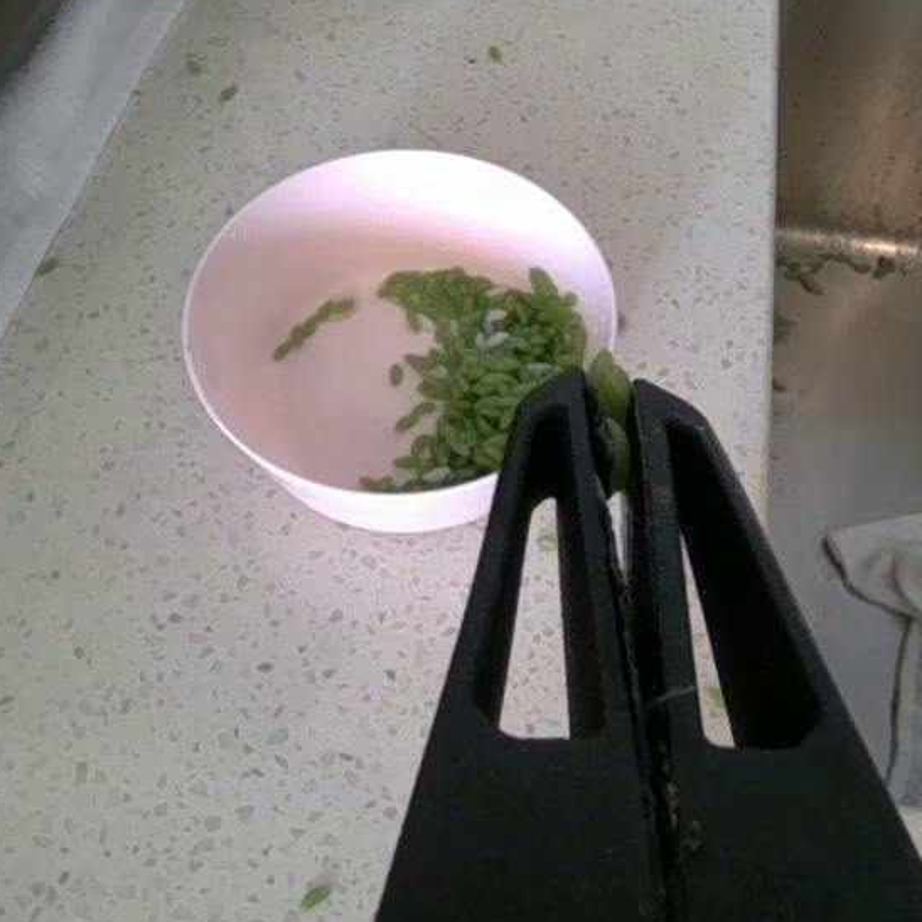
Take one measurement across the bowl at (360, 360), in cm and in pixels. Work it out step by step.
True span ≈ 11.4 cm
Edges: (275, 477), (503, 168)
Span in pixels = √((503 - 275)² + (477 - 168)²) = 384 px
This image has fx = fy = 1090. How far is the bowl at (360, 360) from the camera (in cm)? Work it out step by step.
Depth = focal length · true span / span in pixels = 1090 · 11.4 / 384 = 32.4 cm
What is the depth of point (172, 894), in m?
0.261
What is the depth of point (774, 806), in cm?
7.6
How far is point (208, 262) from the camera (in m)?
0.296
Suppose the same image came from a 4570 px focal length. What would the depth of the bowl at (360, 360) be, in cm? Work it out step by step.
Depth = focal length · true span / span in pixels = 4570 · 11.4 / 384 = 135.7 cm
